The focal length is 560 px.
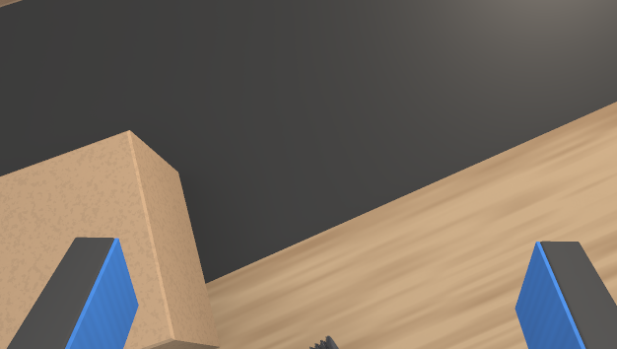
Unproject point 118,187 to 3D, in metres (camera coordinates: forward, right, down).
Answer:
(0.192, -0.064, 0.005)

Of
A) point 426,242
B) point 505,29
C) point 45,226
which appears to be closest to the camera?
point 45,226

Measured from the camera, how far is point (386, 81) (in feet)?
0.79

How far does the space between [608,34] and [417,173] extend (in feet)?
0.32

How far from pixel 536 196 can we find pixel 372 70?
0.281ft

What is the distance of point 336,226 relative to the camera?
0.22 m

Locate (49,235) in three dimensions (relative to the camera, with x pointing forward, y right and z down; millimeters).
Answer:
(191, -86, 20)

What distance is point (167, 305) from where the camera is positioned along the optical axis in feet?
0.58

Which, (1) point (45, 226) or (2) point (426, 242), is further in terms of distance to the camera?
(2) point (426, 242)

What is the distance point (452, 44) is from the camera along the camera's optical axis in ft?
0.79

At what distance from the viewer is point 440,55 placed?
0.24 metres

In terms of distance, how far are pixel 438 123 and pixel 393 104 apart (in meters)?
0.02

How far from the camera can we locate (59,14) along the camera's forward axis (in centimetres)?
28.3

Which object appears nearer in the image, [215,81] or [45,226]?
[45,226]

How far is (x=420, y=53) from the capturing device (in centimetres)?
24.1

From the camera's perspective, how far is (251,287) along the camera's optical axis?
0.716 ft

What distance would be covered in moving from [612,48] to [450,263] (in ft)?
0.37

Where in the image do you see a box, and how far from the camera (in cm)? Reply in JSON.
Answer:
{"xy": [21, 244], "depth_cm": 19.1}
